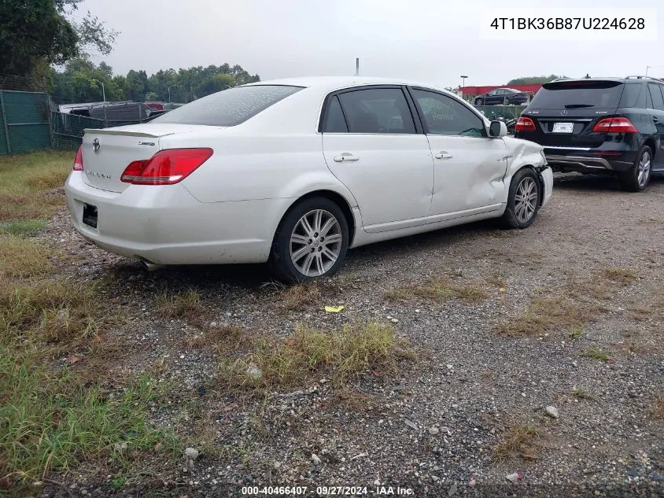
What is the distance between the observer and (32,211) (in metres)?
7.13

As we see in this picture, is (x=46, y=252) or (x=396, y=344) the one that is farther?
(x=46, y=252)

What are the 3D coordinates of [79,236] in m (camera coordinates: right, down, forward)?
(-2.54, -0.13, 5.90)

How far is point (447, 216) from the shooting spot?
17.7 ft

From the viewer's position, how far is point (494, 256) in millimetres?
5290

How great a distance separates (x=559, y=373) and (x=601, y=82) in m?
6.80

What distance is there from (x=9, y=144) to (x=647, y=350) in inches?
628

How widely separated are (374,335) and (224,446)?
1146 millimetres

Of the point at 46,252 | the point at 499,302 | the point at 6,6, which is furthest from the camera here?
the point at 6,6

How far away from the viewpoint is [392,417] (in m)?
2.74

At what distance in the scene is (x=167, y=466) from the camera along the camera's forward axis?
93.1 inches

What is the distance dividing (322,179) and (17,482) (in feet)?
8.78

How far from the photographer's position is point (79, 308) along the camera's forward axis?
12.5 ft

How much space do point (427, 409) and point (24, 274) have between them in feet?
11.1

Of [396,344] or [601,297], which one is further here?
[601,297]

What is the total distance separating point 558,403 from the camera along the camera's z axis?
9.44ft

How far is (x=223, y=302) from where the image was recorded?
13.3 ft

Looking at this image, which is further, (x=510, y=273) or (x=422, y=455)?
(x=510, y=273)

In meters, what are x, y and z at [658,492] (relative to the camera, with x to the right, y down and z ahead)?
(1.27, 0.95, 2.28)

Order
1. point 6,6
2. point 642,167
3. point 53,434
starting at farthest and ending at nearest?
point 6,6 → point 642,167 → point 53,434

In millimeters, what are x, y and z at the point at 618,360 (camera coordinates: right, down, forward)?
(1621, 631, 3318)

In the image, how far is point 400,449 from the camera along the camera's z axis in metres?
2.52

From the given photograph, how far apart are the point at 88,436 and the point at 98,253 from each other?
9.91 ft
